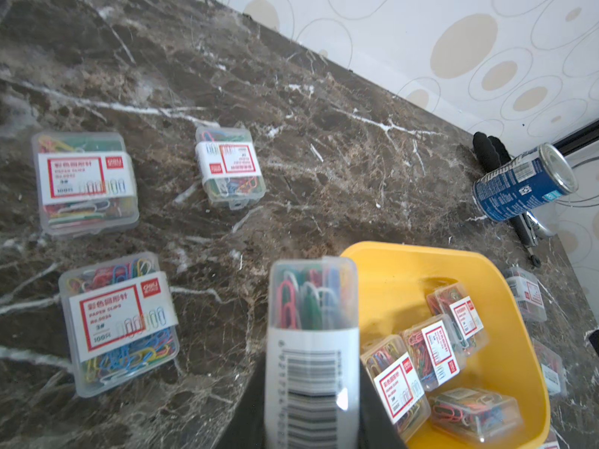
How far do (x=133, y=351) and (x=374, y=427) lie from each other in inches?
6.12

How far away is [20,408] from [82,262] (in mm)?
80

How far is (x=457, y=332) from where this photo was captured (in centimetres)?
26.7

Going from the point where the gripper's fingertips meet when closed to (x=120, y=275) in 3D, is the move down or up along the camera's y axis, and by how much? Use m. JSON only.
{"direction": "up", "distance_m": 0.020}

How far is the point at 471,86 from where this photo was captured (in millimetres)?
501

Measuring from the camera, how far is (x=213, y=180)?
219 millimetres

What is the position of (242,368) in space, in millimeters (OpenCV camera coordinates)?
(-44, 104, 195)

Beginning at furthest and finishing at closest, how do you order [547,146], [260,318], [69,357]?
[547,146], [260,318], [69,357]

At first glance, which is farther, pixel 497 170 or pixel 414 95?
pixel 414 95

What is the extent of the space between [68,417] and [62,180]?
0.445 ft

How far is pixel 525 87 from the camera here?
503 mm

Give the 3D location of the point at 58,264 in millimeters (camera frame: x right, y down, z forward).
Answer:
(-162, 25, 174)

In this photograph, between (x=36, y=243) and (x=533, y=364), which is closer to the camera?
(x=36, y=243)

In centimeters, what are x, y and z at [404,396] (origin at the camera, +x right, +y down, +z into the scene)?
(9.0, 13.8, 21.3)

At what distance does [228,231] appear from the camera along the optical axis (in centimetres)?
23.2

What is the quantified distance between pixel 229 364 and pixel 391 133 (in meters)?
0.384

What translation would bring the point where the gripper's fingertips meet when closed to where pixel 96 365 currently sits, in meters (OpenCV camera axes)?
(-0.119, 0.025, 0.052)

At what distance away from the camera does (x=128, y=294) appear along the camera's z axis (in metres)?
0.163

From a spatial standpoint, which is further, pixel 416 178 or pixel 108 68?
pixel 416 178

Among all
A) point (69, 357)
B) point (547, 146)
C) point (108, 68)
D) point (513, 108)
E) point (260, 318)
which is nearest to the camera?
point (69, 357)

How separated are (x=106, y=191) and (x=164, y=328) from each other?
0.321 feet

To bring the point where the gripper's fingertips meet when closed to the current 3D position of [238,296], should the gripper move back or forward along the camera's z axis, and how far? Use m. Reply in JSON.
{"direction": "forward", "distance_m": 0.119}

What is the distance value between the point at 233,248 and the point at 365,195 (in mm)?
187

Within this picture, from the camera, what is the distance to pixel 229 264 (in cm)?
22.1

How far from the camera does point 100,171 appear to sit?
0.599ft

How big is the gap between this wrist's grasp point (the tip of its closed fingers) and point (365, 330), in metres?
0.174

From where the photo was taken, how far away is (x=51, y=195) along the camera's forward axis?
16.6cm
